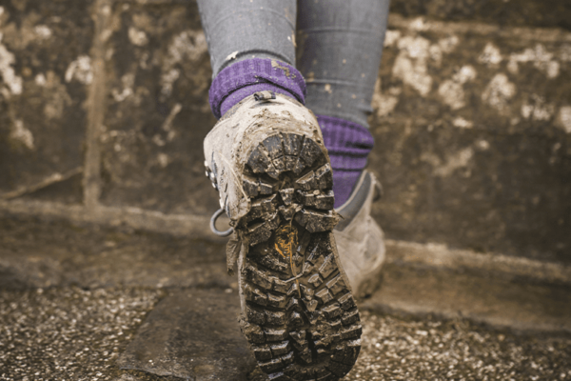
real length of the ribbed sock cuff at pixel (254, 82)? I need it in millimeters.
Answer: It measures roughly 87 millimeters.
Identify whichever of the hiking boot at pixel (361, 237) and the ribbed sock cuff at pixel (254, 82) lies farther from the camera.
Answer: The hiking boot, by depth.
